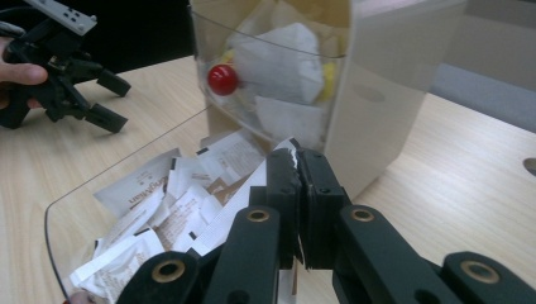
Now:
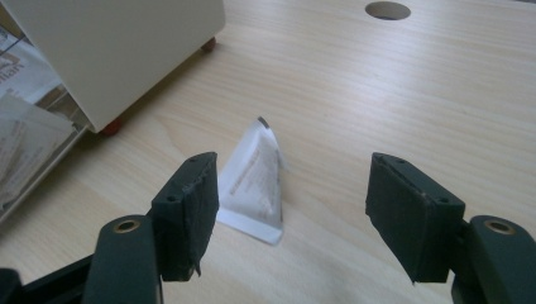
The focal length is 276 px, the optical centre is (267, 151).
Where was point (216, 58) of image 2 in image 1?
[382, 183]
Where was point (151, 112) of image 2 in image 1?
hidden
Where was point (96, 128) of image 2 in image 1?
hidden
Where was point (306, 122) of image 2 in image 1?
hidden
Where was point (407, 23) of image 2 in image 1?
out of view
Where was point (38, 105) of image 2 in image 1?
hidden
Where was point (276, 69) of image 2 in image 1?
[441, 212]
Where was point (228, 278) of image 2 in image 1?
out of view
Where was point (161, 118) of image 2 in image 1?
hidden
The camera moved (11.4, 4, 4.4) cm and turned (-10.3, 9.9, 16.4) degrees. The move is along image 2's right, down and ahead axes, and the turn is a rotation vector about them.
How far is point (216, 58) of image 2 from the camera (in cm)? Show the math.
Match in image 1: (382, 183)
Lens distortion: small
Without the rotation = (382, 183) rotated by (10.3, -9.9, -16.4) degrees = (327, 108)
Shift in x = 327 - 216 = 111 px
Pixels from centre = 327 - 267 = 60 px
Depth = (focal length * move right - pixels from centre * move ahead) / shift = (276 * 11.4 - 60 * 4.4) / 111 = (3146.4 - 264) / 111 = 2882.4 / 111 = 26.0 cm
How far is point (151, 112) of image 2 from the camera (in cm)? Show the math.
Match in image 1: hidden, so can't triangulate
Depth: about 21.4 cm
